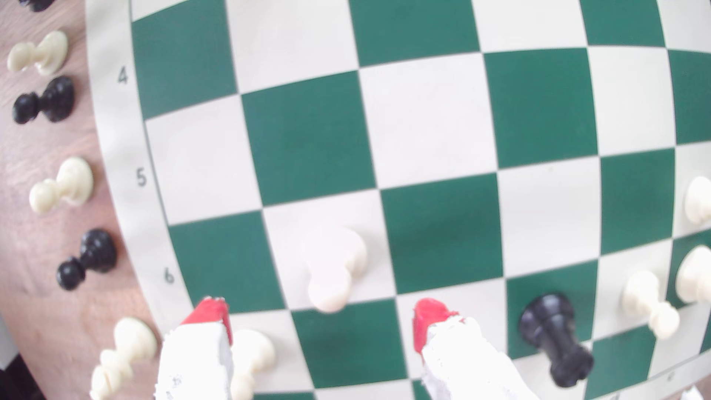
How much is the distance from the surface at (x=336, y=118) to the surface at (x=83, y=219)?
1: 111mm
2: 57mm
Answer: 1: 111mm
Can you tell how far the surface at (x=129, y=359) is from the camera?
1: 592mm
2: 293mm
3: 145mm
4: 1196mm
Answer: 3: 145mm
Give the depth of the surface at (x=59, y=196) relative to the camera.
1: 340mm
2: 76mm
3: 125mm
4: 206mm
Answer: 3: 125mm
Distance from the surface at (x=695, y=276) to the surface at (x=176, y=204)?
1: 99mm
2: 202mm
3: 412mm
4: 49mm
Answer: 2: 202mm
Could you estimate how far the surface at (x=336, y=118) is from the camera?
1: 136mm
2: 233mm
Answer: 1: 136mm
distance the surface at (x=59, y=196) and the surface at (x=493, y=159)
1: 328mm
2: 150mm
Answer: 2: 150mm
